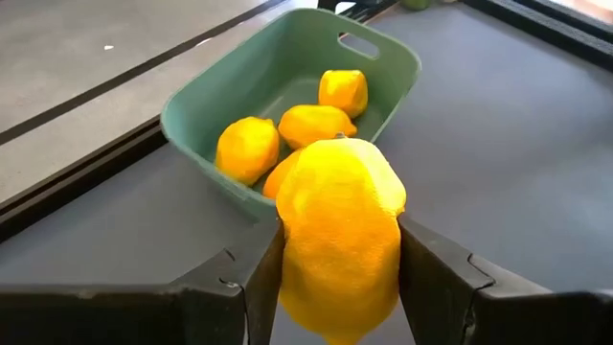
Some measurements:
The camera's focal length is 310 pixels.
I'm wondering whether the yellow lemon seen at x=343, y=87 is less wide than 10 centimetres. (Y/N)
Y
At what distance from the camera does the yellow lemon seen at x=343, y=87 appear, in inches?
Maybe 11.5 inches.
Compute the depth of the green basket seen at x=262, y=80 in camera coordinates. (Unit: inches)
I'd say 12.6 inches.
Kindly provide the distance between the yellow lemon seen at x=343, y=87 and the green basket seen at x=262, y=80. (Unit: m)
Around 0.086 metres, point to point.
